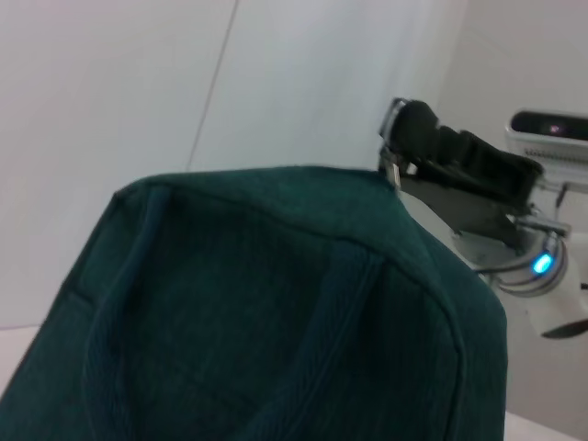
1. depth of the spot at [153, 26]
55.5 cm.
2. Looking at this photo, is the spot at [445, 44] or the spot at [60, 129] farther from where the picture was taken?
The spot at [445, 44].
3. nearer the camera? the spot at [481, 42] or the spot at [288, 59]
The spot at [288, 59].
4. How far off is the spot at [194, 102] from the spot at [60, 129]?
18.6 cm.
